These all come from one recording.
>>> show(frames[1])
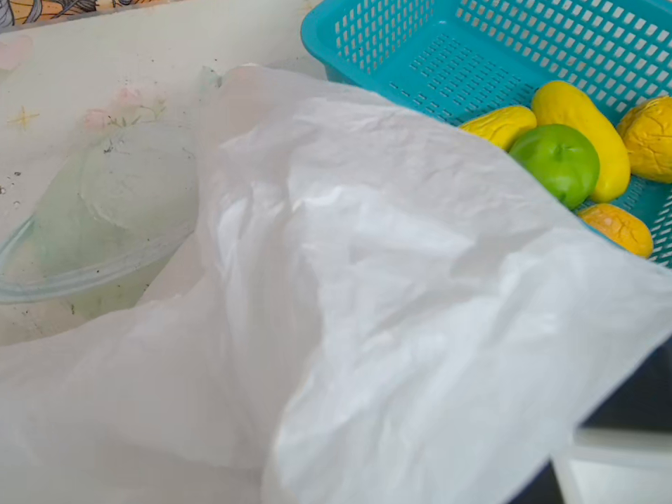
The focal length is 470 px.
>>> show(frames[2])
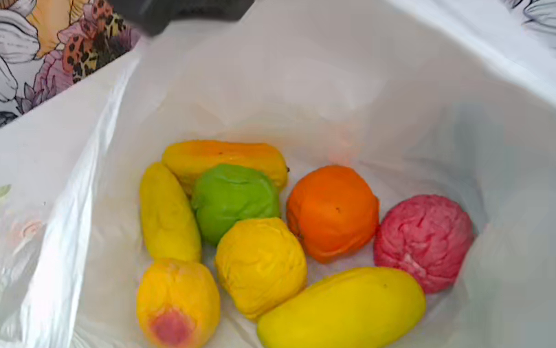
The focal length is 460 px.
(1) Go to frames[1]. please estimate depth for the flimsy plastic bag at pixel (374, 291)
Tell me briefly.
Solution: Maybe 2.6 inches.
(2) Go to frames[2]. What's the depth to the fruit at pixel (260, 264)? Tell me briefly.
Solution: Around 13.8 inches.
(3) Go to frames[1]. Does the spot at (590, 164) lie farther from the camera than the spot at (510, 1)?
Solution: No
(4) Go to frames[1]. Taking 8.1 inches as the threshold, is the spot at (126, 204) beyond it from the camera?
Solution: Yes
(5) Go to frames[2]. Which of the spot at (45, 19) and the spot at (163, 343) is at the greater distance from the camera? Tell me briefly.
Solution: It would be the spot at (45, 19).
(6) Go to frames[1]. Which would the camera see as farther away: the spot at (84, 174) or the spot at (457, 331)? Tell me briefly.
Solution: The spot at (84, 174) is the farther one.
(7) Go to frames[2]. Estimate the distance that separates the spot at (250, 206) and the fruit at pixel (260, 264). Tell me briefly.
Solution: Around 2.3 inches.
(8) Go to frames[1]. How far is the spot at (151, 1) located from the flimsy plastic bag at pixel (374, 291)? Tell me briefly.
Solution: roughly 24.1 inches
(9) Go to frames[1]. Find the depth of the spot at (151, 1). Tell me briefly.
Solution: Approximately 21.6 inches.
